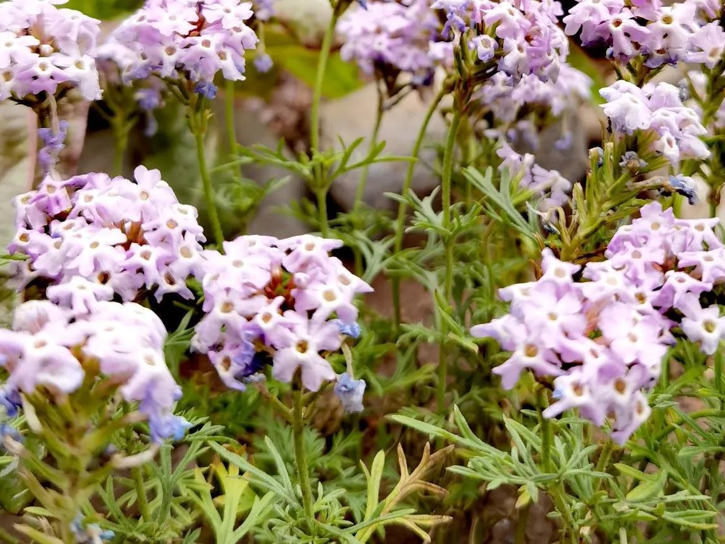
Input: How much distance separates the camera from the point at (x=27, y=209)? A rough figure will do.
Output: about 26 cm
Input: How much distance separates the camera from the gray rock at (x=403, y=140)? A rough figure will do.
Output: about 42 cm
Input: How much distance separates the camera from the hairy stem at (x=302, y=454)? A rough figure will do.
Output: about 26 cm
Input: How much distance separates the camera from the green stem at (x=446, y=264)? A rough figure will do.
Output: about 32 cm
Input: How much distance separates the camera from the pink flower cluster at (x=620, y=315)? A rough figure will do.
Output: about 24 cm
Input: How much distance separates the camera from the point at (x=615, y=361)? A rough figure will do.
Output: about 24 cm
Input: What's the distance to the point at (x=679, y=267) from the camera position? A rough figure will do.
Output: about 25 cm
